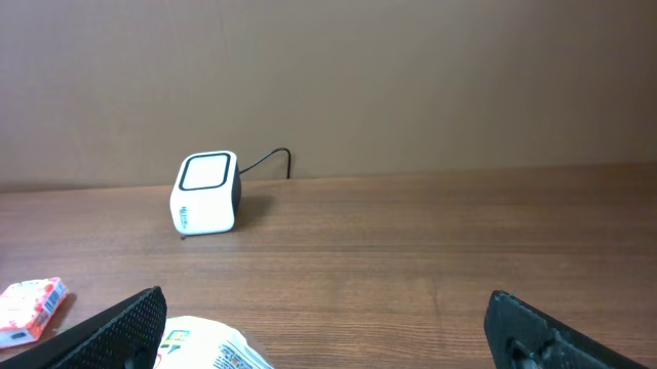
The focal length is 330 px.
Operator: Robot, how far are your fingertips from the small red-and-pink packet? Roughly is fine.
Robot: The separation between the fingertips and the small red-and-pink packet measures 17 inches.
